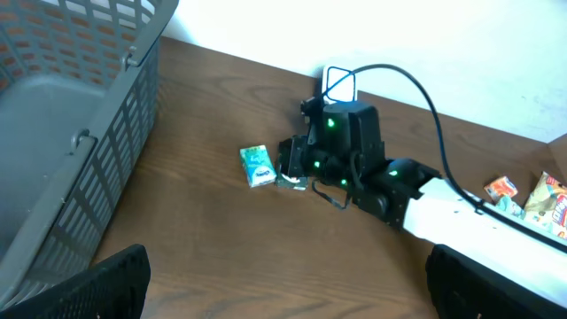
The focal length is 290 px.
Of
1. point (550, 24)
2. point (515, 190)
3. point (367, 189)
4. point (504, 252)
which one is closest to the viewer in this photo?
point (504, 252)

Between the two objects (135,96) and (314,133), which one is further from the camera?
(314,133)

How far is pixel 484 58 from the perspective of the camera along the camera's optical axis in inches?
26.60

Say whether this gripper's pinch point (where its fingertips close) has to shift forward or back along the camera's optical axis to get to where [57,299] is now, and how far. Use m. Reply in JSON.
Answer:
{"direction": "back", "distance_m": 0.031}

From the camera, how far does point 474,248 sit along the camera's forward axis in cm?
28.3

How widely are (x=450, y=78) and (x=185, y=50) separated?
2.177 feet

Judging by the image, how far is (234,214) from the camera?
526mm

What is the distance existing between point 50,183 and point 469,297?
0.959 ft

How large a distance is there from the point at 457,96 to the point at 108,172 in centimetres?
83.6

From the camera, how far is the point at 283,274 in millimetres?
501

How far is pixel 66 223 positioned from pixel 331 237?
42.4cm

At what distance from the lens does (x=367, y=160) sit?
0.369 meters

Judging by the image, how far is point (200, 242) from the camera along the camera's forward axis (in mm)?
487

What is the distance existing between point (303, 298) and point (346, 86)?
0.455 m

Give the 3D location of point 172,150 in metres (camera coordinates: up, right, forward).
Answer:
(0.019, -0.217, 0.551)

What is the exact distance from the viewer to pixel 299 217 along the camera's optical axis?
56.1cm

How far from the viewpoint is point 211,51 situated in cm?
69.9

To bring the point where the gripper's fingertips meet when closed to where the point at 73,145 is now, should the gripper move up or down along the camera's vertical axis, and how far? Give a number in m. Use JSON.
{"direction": "up", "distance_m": 0.046}

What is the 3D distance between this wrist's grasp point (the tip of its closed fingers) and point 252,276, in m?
0.426

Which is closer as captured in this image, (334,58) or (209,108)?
(209,108)

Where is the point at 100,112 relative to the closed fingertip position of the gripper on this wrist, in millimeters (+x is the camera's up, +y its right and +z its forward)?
(79, -176, 177)

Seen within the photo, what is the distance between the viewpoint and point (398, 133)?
75.1 cm

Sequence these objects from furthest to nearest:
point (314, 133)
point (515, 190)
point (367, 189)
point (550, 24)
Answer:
point (515, 190) > point (550, 24) > point (314, 133) > point (367, 189)

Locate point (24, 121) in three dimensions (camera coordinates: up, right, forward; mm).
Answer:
(66, -450, 491)

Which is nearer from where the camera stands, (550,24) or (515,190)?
(550,24)

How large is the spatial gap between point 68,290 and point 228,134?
0.548 meters

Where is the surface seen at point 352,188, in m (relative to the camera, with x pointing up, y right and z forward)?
(-0.036, 0.086, 0.371)
